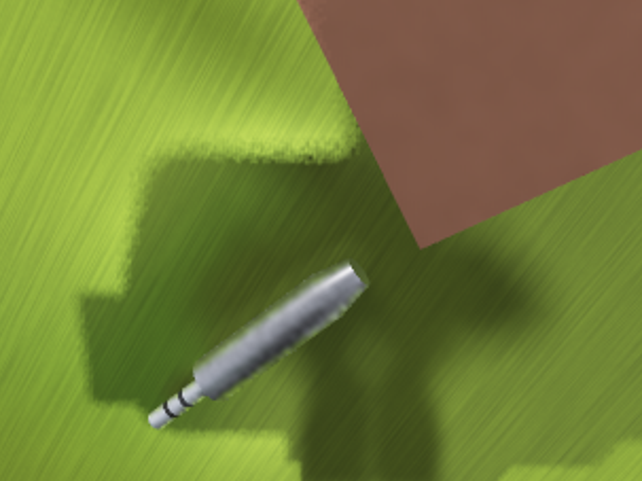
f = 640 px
Let me know the depth of the block @ 579,5. Report lengths in mm. Number only. Answer: 60
Say the depth of point 232,151. Report lengths in mm. Number only. Answer: 105
How long would a straight line from the block @ 579,5 to the plug @ 268,337 be? Report lengths in mm. Number only. Answer: 69
Tell me: point 592,98 or the plug @ 268,337, which is nearer the camera? Answer: point 592,98
